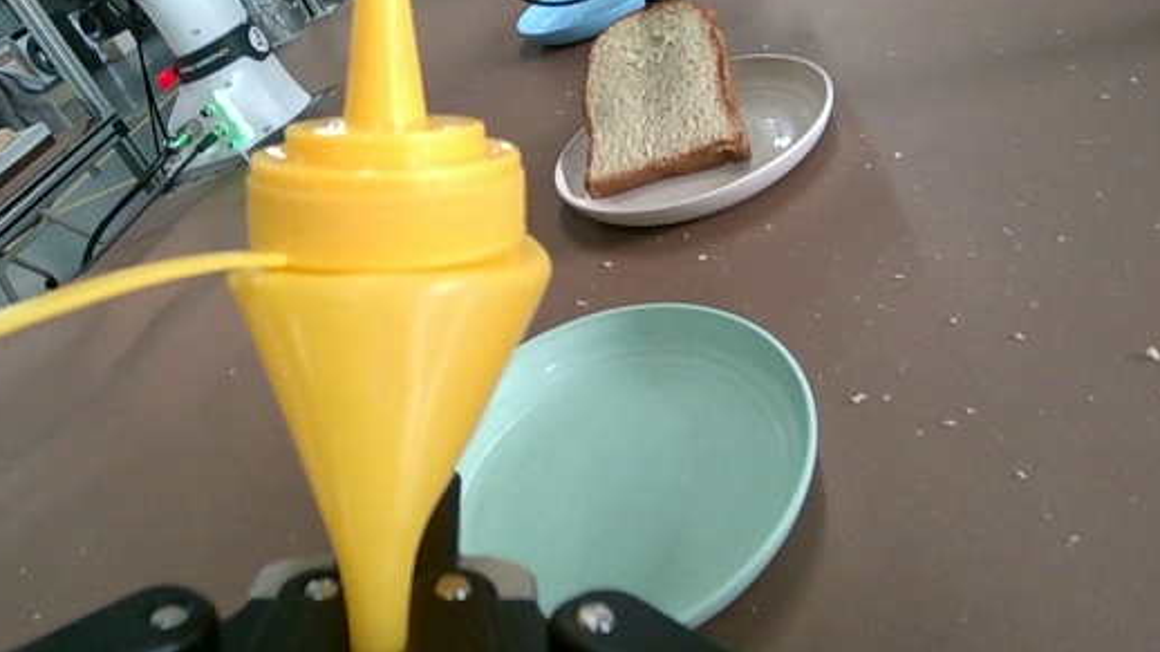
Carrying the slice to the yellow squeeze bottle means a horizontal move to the left in the frame.
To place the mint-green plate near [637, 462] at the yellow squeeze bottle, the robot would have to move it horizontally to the left in the image.
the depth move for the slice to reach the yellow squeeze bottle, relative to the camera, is closer
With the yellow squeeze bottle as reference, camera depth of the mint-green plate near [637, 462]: farther.
